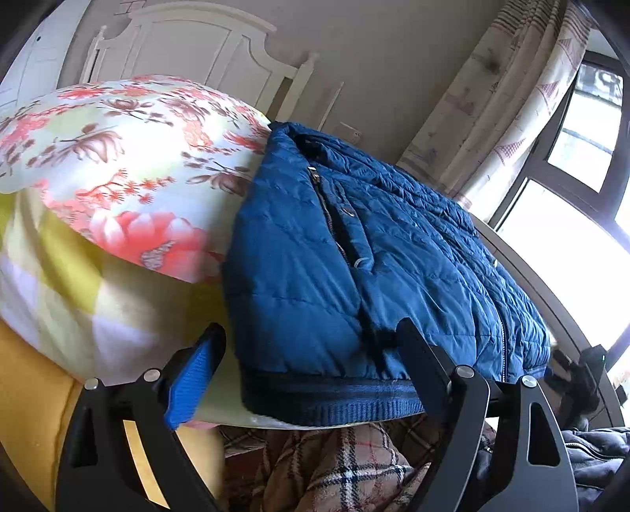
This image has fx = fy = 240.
* **depth at the blue quilted jacket seen at (x=354, y=256):** 14.7 cm.
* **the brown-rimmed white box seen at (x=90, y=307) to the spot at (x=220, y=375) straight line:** Not in frame.
* **the spot at (x=314, y=253) depth value:** 12.6 cm.
* **the spot at (x=416, y=147) vs the spot at (x=242, y=182) closest:** The spot at (x=242, y=182).
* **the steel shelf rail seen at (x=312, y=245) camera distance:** Steel shelf rail not visible.
